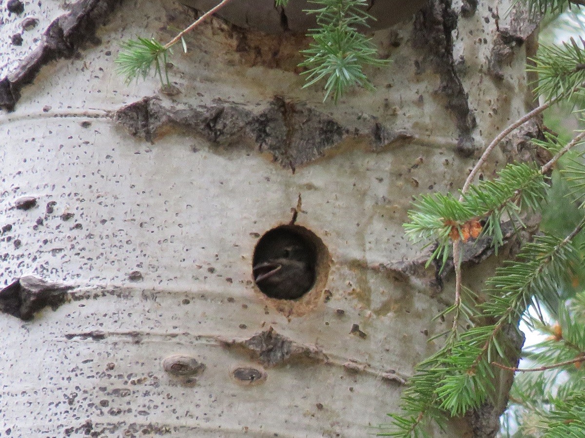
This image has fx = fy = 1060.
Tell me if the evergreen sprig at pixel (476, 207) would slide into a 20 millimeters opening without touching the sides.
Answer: no
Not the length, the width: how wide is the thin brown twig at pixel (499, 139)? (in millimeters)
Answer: about 3 millimeters
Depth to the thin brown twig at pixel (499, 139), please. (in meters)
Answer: about 0.584 meters
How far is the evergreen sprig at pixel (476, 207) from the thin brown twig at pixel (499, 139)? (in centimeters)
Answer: about 5.4 centimeters
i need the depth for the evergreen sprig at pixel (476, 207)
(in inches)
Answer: about 21.6 inches
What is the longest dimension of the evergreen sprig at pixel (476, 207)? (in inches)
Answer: about 3.1 inches
